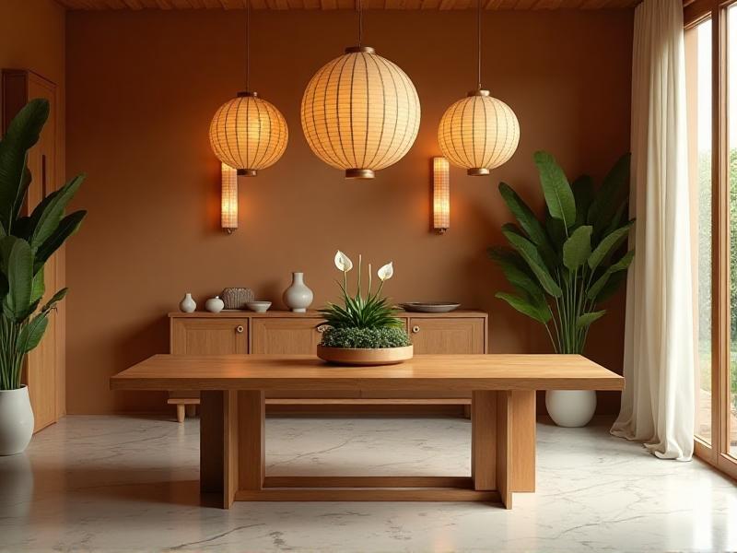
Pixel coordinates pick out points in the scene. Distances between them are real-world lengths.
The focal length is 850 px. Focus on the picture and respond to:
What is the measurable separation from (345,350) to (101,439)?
8.22 feet

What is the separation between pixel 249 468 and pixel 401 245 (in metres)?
2.76

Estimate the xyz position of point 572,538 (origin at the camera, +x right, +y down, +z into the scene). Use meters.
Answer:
(0.90, 1.16, 3.74)

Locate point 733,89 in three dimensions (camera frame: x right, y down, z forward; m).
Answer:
(2.09, -1.07, 4.84)

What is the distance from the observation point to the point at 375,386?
381cm

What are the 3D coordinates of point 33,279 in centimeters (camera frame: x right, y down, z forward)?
(-208, 2, 527)

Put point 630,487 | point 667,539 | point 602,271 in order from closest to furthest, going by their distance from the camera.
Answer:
point 667,539 < point 630,487 < point 602,271

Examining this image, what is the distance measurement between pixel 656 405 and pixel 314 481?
2424mm

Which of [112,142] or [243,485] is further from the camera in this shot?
[112,142]

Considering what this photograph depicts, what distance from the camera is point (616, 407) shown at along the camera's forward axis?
664cm

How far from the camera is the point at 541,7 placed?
6.51m

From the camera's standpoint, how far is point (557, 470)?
4.95 meters

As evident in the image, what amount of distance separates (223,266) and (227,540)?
10.6 ft

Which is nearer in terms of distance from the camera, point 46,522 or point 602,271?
point 46,522

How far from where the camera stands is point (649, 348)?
560cm

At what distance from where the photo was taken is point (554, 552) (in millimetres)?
3566

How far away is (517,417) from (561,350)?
1.96 meters

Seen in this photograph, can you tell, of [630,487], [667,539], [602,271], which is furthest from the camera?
[602,271]

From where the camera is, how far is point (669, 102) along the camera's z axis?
5422mm

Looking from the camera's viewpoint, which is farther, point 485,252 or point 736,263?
point 485,252

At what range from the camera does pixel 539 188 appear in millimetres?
6641

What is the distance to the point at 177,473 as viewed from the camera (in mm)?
4859

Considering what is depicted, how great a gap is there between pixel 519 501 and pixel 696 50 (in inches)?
119
